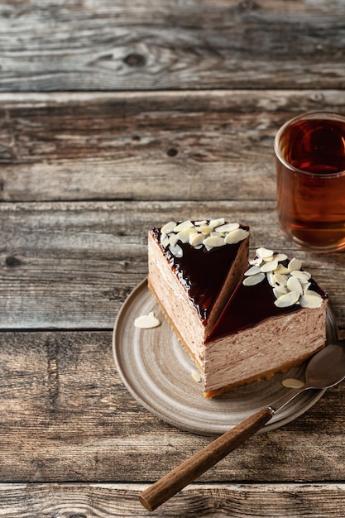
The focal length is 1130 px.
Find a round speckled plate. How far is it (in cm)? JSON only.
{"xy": [178, 384], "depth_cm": 86.6}
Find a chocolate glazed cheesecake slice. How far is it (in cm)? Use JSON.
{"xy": [196, 275], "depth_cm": 85.6}
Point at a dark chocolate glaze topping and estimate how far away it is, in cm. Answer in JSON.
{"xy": [252, 309], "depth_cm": 83.5}
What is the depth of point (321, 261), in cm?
98.0
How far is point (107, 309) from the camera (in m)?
0.95
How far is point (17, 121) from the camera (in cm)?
113.2
